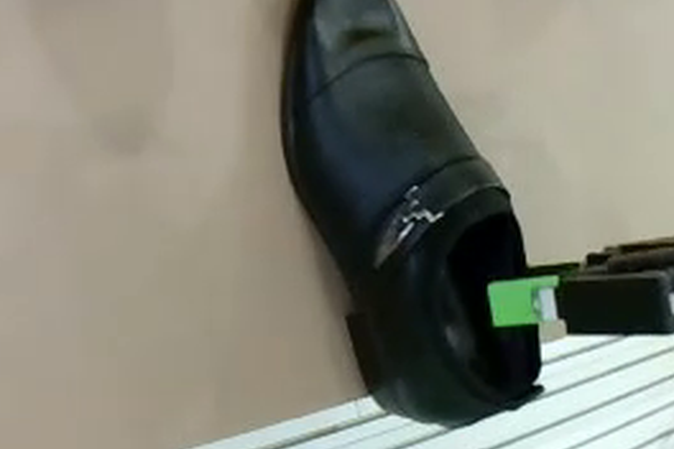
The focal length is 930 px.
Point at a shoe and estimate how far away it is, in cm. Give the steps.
Location: (409, 210)
Edges: (315, 223), (485, 161)
Apparent size = √((485 − 315)² + (223 − 161)²) = 181 px
Actual size ≈ 10.0 cm
Depth = focal length × actual size / apparent size = 930 × 10.0 / 181 = 51.4 cm
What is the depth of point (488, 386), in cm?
47.9
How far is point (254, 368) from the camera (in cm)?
50.4
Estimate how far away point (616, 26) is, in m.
0.696
